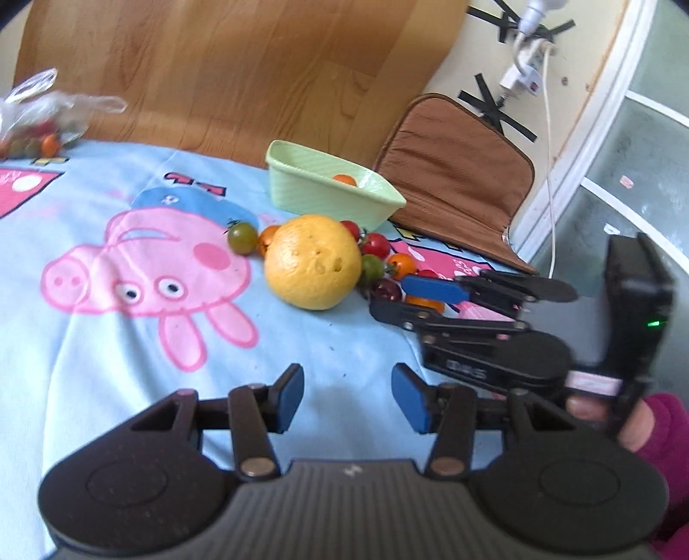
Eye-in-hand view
<question>nearer the camera? pixel <351, 69> or the big yellow fruit seen at <312, 262></question>
<answer>the big yellow fruit seen at <312, 262></answer>
<question>How far apart, point to point, are pixel <364, 106> and the big yellow fruit seen at <312, 262>? Give it in mm.</question>
<answer>413mm</answer>
<question>How far away does pixel <486, 374> sit from the point where this was shot? Give it in mm.</question>
<answer>157mm</answer>
<question>If you measured from the camera, would pixel <364, 106> or pixel <354, 297> be closer?</question>
<answer>pixel <354, 297></answer>
<question>Please compute the straight-line distance between pixel <354, 297> and pixel <351, 69>. Give it in mm.</question>
<answer>395mm</answer>
